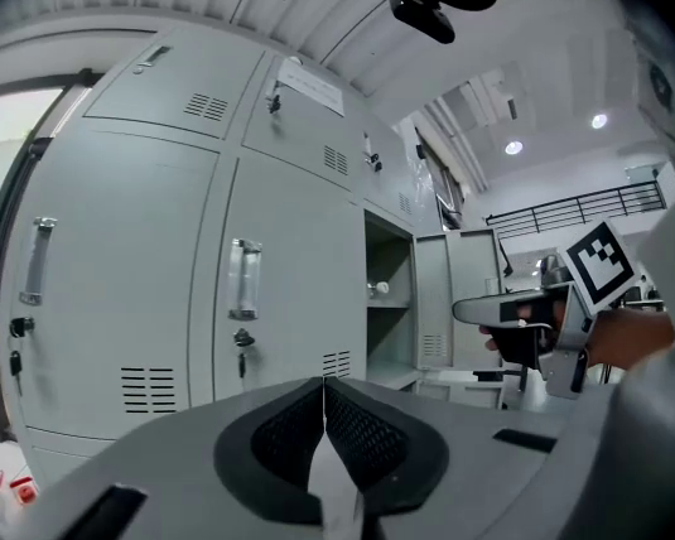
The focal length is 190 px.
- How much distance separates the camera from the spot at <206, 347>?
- 7.8 inches
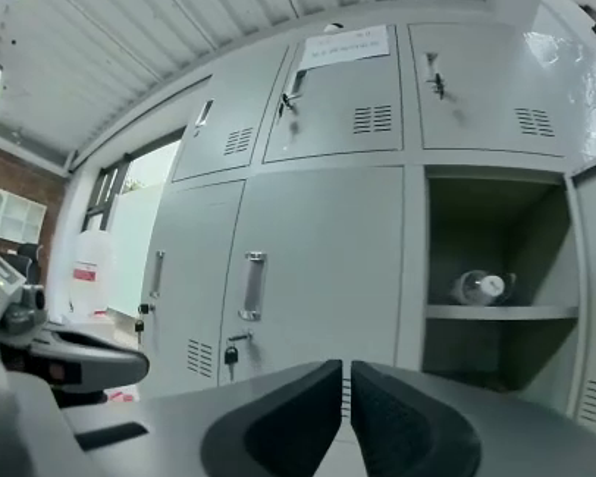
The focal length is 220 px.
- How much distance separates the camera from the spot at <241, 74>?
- 23.0 inches
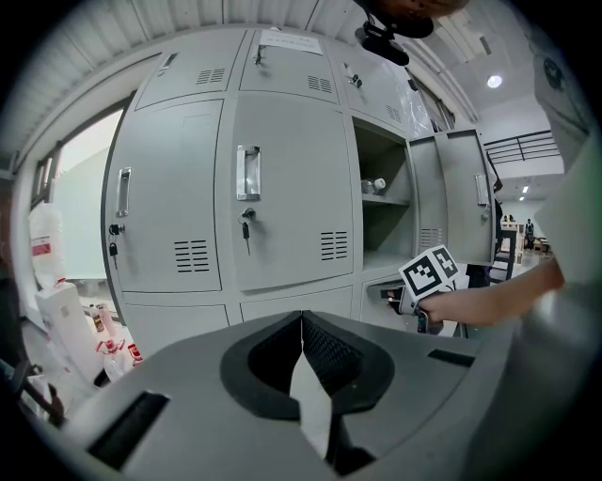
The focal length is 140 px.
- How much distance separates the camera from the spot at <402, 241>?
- 19.6 inches
